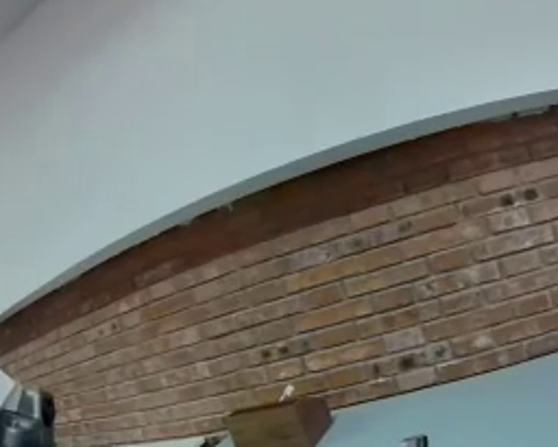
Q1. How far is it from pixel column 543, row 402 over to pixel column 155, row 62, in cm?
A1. 141.6 centimeters

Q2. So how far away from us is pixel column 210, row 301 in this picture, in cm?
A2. 103.5 centimeters

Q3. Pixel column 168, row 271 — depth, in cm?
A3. 111.8 centimeters

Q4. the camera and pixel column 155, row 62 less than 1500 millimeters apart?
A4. yes

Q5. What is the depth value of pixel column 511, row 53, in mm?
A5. 669 millimeters

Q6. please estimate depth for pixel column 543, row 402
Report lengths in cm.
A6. 40.3 centimeters

